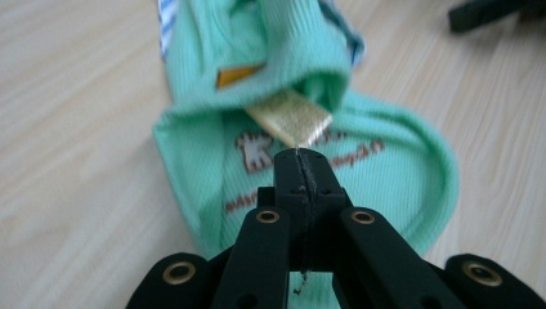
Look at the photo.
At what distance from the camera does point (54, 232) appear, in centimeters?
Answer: 12.3 cm
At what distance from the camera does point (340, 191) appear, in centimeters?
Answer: 7.9 cm
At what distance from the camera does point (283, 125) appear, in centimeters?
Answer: 13.6 cm
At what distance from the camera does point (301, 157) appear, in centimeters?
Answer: 9.8 cm
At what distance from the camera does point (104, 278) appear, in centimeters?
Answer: 11.9 cm
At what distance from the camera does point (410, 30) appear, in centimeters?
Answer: 21.6 cm
